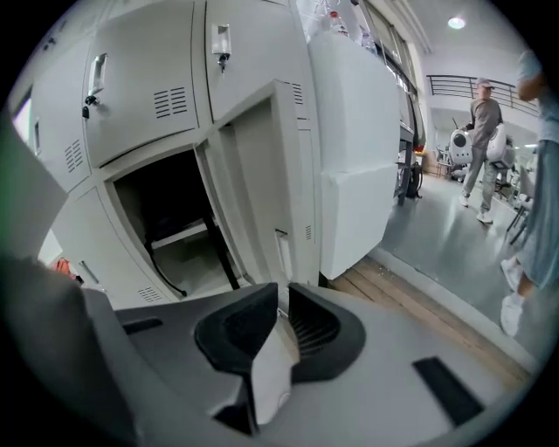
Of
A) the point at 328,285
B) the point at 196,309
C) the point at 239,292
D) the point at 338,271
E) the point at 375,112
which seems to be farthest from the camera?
the point at 328,285

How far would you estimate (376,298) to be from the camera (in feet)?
1.739

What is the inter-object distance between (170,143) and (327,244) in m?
0.600

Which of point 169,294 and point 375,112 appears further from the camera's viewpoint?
point 375,112

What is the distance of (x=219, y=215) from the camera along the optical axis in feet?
1.062

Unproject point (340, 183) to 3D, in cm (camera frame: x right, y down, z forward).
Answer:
(18.5, -11.6, 38.9)

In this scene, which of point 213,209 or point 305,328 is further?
point 213,209

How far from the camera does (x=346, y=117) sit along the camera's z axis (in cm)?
34.4

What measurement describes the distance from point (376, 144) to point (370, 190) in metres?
0.209

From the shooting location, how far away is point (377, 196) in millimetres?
543

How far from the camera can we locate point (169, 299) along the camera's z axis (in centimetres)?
32.4

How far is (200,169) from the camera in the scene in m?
0.262

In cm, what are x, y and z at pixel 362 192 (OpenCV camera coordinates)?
(31.2, -10.8, 46.0)

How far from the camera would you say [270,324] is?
0.087 meters

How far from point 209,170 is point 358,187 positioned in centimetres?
47.9

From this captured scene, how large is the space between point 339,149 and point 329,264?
18.97 inches

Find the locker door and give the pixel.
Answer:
(271, 166)

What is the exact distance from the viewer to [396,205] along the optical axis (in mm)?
1175
